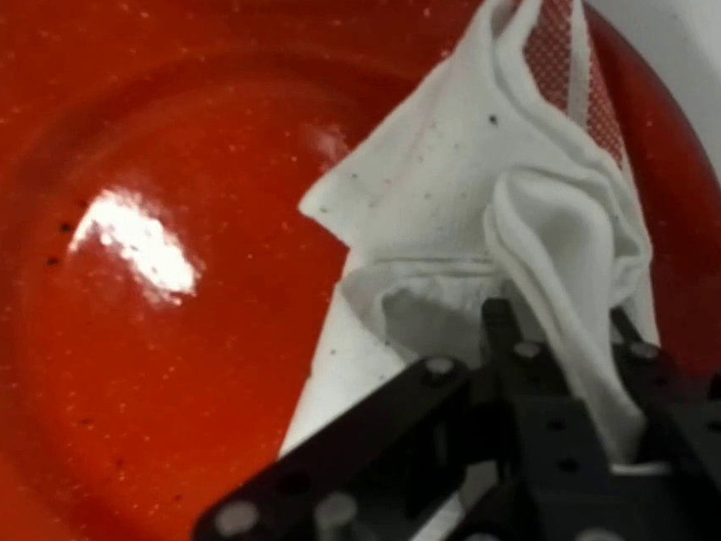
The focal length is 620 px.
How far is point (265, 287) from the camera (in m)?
0.191
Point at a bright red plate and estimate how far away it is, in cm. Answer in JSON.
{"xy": [139, 89], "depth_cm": 16.8}
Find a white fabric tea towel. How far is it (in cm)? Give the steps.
Location: (478, 198)
Edge pixels: (301, 208), (642, 220)
Span in the image = √((642 − 301)² + (220 − 208)²) = 341 px
Real span ≈ 9.0 cm
Depth = focal length × real span ÷ span in the image = 620 × 9.0 ÷ 341 = 16.4 cm
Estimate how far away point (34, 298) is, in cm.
18.9
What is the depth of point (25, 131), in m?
0.166
